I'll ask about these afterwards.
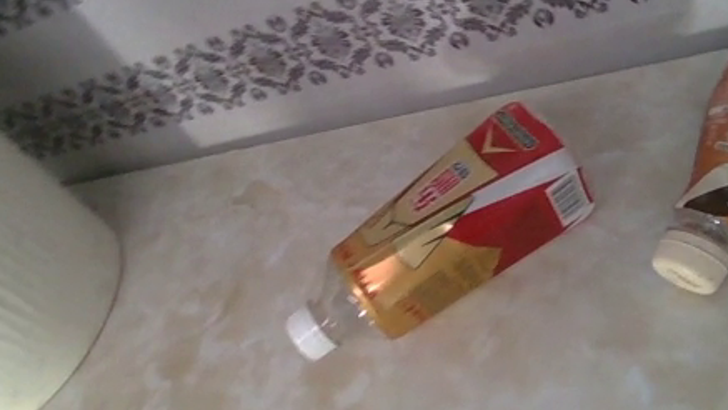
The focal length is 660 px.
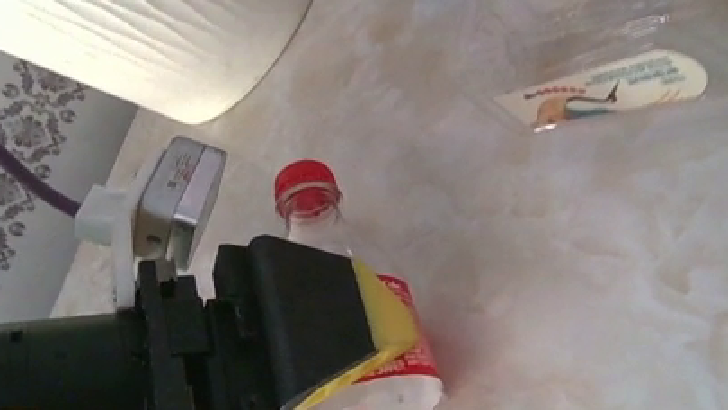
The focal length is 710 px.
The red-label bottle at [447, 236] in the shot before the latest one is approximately 6.5 cm in width.
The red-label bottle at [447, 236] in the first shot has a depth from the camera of 33.9 cm.
